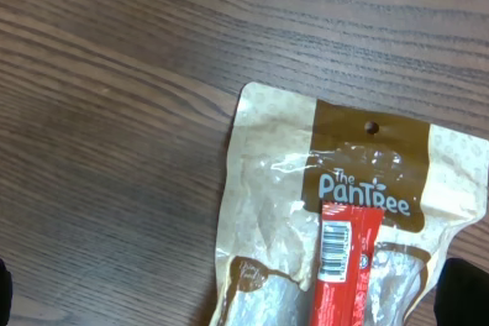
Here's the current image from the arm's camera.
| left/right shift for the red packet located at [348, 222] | right 7.1 centimeters |
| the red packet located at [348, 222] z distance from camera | 21.3 centimeters |
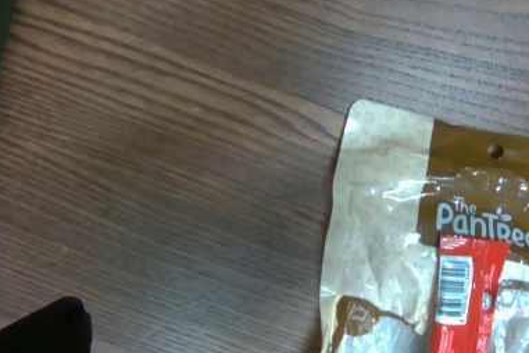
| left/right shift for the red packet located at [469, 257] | right 7.1 centimeters |
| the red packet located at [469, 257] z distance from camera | 21.3 centimeters |
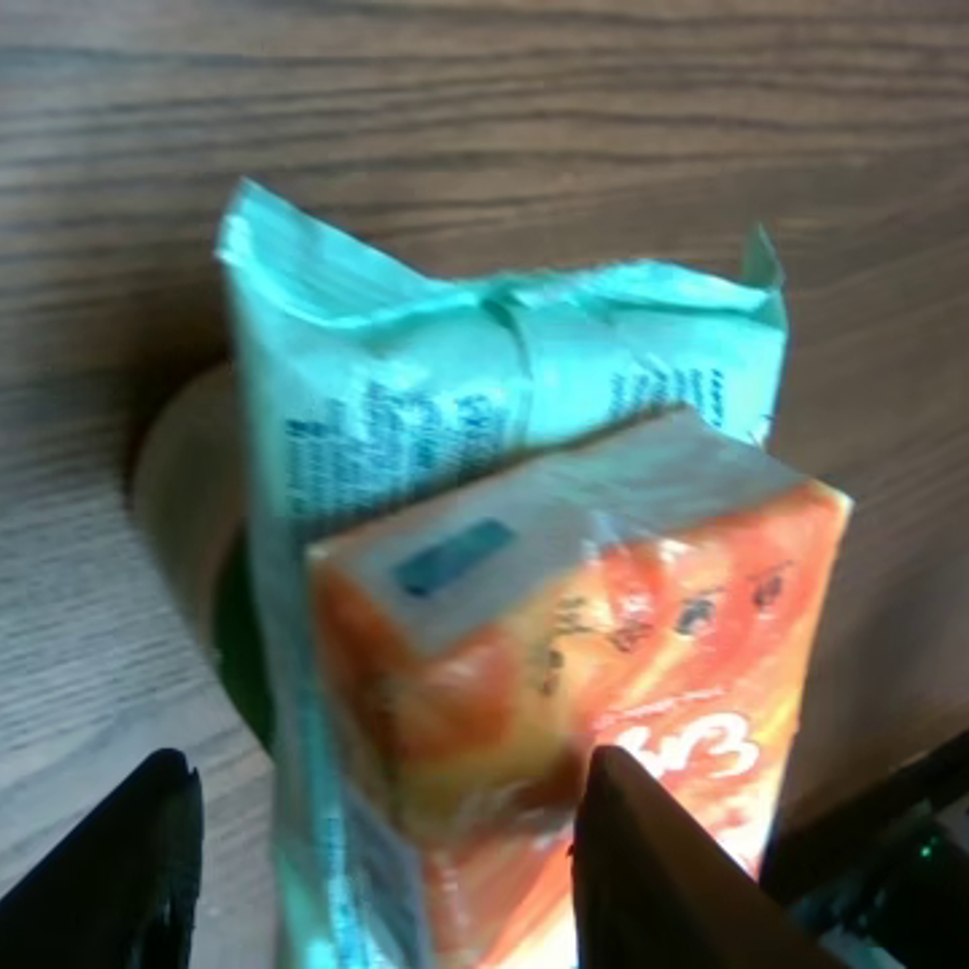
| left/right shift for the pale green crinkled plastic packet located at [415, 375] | right 0.5 centimeters |
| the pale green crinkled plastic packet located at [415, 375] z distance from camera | 9.3 centimeters |
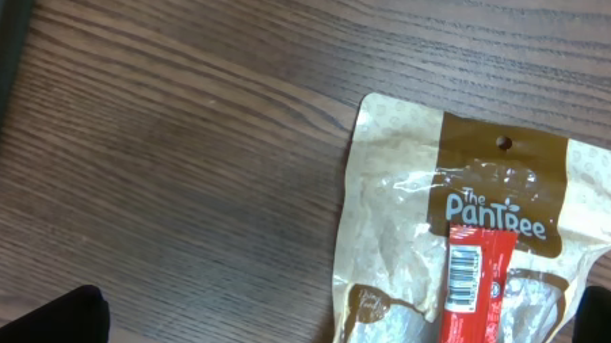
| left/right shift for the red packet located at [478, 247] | right 7.1 centimeters |
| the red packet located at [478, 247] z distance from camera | 21.3 centimeters |
